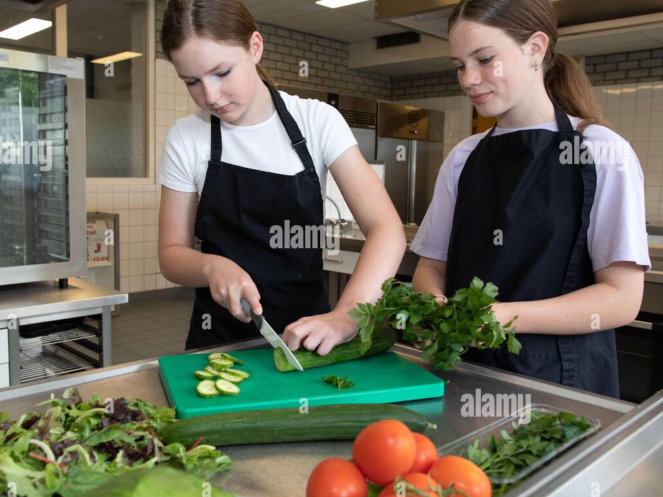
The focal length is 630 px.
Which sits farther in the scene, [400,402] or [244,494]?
[400,402]

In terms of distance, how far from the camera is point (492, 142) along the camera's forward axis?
2.03 meters

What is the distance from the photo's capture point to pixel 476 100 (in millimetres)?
1854

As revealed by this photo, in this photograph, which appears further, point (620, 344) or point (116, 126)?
point (116, 126)

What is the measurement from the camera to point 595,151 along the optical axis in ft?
5.97

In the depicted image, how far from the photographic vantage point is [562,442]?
3.85ft

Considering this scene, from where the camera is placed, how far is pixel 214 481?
1.09 meters

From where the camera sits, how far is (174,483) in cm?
79

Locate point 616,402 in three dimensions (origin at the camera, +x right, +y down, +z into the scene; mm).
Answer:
(655, 354, 1475)

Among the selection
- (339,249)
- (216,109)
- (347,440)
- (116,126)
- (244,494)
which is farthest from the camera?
(116,126)

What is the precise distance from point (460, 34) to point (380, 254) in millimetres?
667

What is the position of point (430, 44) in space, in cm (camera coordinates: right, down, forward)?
(146, -303, 959)

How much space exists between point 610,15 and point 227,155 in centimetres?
195

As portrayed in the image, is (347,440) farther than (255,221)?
No

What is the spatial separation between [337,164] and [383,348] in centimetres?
65

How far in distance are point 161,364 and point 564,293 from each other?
114 centimetres

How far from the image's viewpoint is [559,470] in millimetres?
1016

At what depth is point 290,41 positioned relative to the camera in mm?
9734

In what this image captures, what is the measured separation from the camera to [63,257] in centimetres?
341

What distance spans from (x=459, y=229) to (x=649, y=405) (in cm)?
82

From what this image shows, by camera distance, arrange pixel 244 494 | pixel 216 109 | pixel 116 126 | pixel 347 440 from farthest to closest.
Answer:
pixel 116 126, pixel 216 109, pixel 347 440, pixel 244 494

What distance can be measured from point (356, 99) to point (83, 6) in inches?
141

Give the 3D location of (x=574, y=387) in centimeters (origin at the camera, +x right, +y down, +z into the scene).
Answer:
(62, 36, 164)
